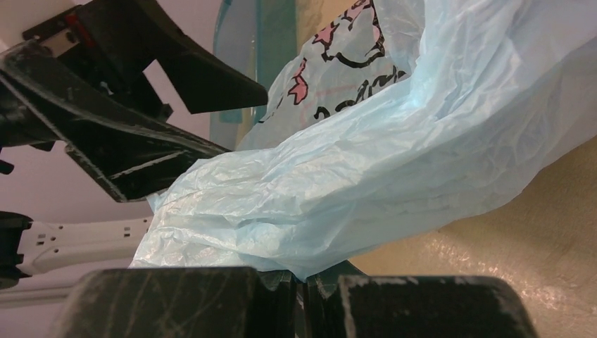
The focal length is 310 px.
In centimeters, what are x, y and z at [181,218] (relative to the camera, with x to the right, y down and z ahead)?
(-4.7, 1.7, 11.6)

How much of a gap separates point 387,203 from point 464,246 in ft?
0.569

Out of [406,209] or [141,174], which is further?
[141,174]

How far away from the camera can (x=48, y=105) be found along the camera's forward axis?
155 mm

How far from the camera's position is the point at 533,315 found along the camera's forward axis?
192mm

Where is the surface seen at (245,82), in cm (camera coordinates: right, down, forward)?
(-4.6, -7.1, 23.6)

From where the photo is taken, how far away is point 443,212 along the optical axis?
0.347 ft

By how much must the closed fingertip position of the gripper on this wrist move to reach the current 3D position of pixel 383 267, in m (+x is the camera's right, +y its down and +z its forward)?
(0.081, 0.068, 0.156)

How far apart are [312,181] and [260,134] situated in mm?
201

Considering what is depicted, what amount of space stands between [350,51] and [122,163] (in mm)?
196

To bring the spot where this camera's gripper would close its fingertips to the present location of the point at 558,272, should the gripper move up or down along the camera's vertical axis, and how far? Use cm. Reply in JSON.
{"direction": "down", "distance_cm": 3.4}

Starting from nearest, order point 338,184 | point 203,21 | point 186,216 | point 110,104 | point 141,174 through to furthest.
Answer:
point 338,184 < point 186,216 < point 110,104 < point 141,174 < point 203,21

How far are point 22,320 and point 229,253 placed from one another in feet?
2.637

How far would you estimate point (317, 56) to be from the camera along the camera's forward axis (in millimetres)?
281

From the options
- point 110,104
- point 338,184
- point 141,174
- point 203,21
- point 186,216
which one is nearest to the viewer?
point 338,184

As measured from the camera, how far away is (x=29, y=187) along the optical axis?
62.3 cm

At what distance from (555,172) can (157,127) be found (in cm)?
24.1

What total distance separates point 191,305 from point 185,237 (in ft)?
0.287

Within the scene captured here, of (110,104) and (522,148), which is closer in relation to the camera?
(522,148)

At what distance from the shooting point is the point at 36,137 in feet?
0.708

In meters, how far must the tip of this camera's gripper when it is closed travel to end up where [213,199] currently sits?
0.050

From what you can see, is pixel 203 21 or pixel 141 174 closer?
pixel 141 174

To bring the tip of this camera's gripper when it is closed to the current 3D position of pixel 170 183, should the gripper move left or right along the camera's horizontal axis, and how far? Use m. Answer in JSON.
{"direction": "left", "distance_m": 0.084}

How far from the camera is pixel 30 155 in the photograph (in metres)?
0.614

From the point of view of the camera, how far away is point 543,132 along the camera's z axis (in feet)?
0.339

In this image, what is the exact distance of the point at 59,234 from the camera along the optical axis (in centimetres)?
42.3

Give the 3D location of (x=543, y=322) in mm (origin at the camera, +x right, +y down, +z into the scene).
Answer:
(148, 93, 187)
